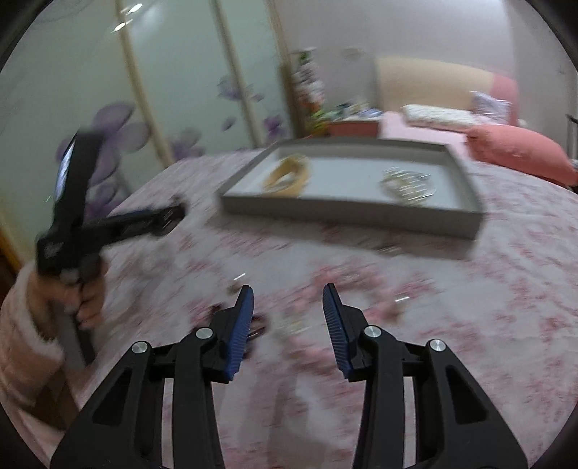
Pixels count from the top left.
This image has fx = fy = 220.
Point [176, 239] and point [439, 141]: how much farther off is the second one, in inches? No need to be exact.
31 inches.
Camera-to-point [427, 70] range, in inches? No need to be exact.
49 inches.
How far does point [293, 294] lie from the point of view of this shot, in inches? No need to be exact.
7 inches.
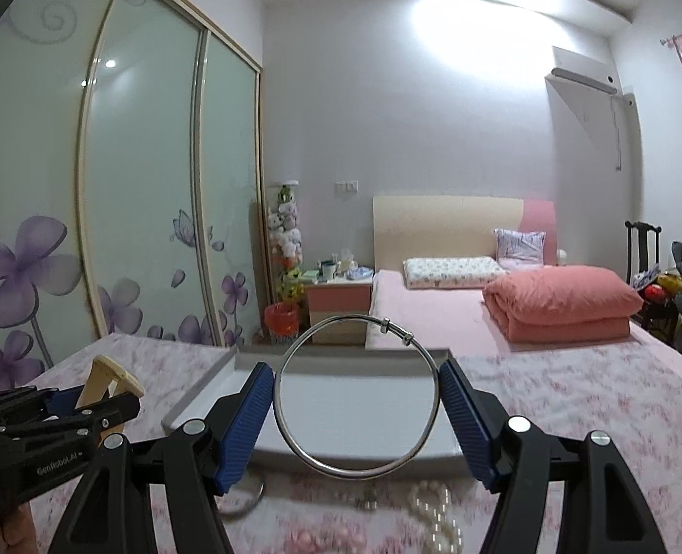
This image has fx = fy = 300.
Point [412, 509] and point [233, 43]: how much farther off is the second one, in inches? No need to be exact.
53 inches.
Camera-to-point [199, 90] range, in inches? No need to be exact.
52 inches.
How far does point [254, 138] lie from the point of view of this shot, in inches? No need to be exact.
83 inches.
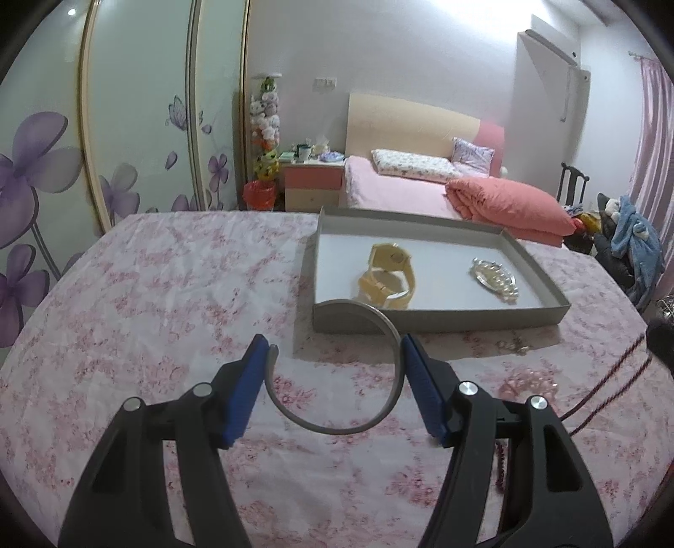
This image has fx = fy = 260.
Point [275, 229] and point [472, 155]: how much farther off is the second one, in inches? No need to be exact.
56 inches.
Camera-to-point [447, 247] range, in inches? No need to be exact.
15 inches.
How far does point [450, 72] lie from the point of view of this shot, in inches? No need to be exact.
60 inches.
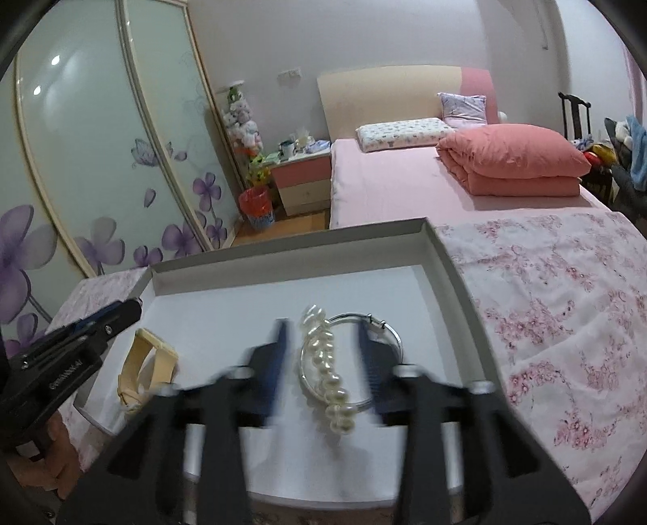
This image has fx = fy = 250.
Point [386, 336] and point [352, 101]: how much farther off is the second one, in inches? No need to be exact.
56 inches.
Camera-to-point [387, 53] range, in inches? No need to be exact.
53 inches.
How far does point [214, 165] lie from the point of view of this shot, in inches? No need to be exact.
67 inches.
